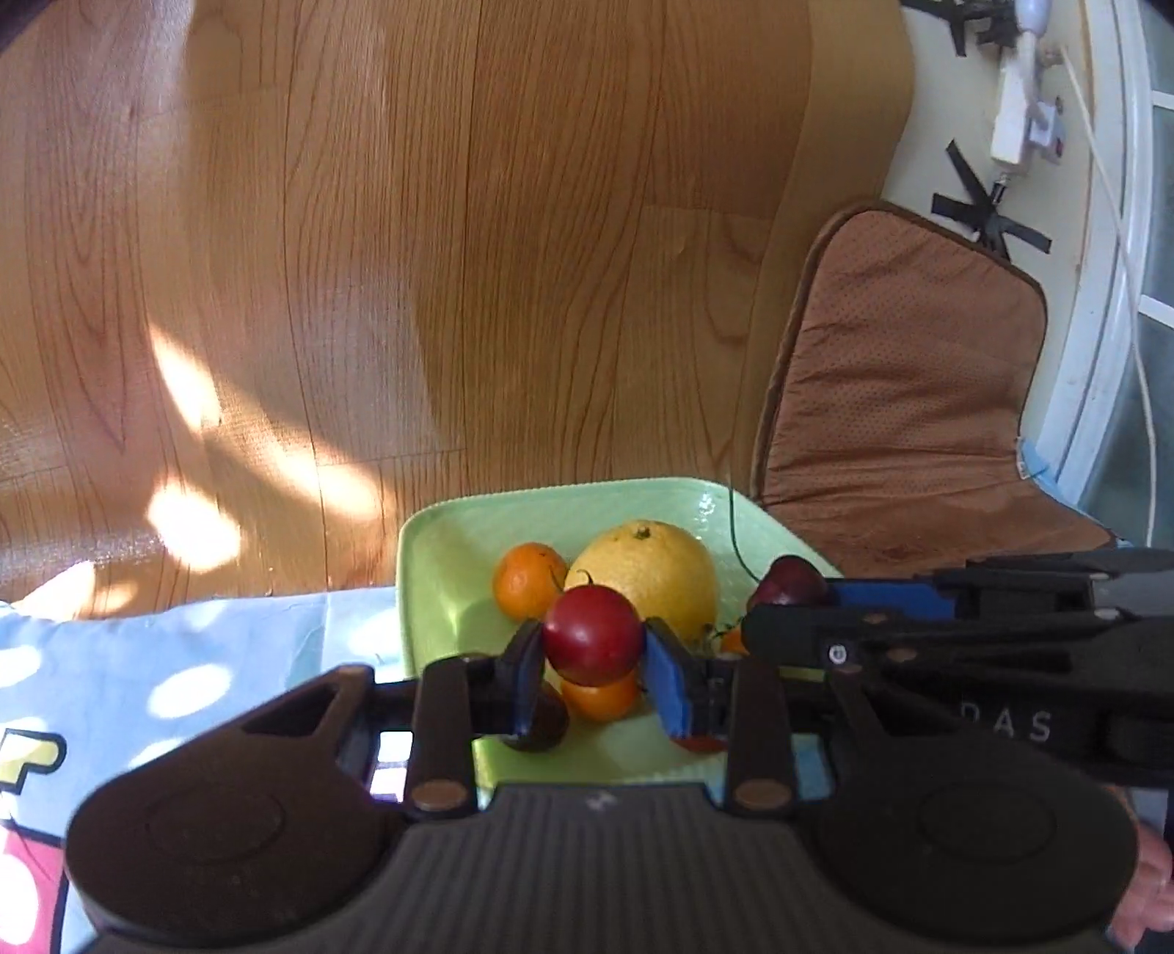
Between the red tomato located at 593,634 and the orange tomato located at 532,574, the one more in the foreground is the red tomato.
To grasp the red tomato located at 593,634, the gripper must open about 2.6 cm.
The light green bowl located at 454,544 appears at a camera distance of 26.0 cm.
